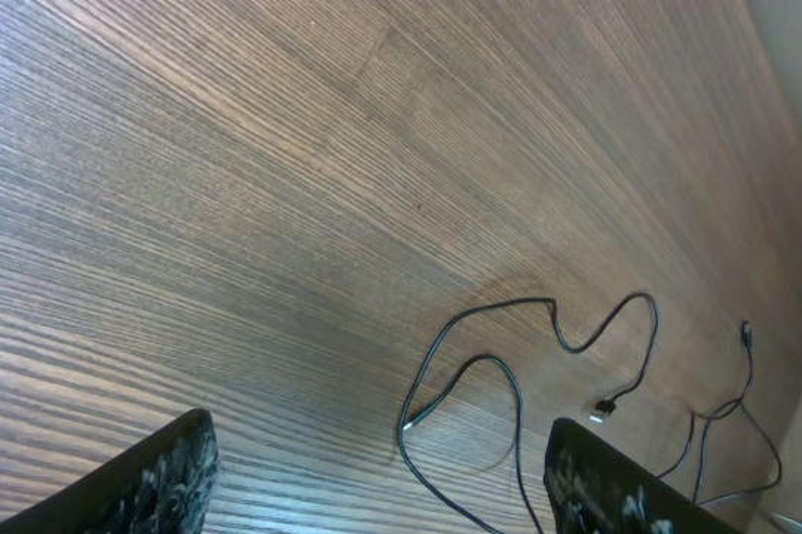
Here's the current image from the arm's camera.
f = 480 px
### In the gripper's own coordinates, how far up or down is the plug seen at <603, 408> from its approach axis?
254 mm down.

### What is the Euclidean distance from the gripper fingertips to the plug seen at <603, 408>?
Approximately 435 mm.

